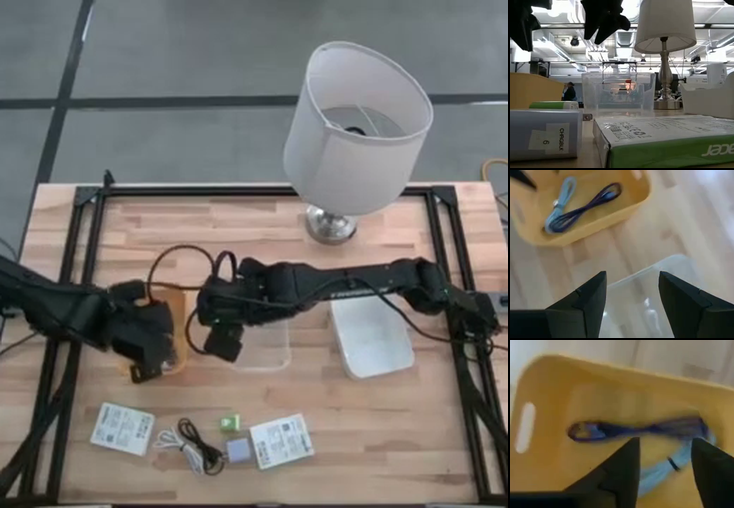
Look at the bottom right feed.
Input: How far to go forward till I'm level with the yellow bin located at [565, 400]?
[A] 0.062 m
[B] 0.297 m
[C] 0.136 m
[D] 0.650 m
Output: C
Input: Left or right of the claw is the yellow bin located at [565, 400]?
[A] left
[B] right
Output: A
